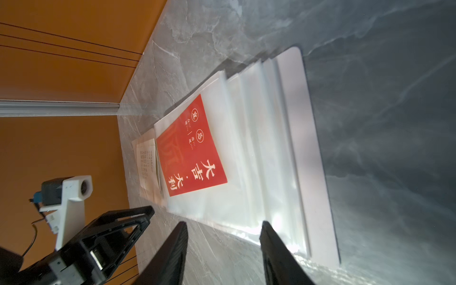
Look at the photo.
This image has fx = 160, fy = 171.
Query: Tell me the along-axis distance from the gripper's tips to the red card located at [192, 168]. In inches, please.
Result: 4.1 inches
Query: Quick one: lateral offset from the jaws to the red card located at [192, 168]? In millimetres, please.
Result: left: 41 millimetres
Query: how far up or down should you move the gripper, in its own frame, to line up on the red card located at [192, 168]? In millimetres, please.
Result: down: 35 millimetres
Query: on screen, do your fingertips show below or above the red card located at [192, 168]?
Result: below
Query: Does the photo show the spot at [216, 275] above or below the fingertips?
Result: below
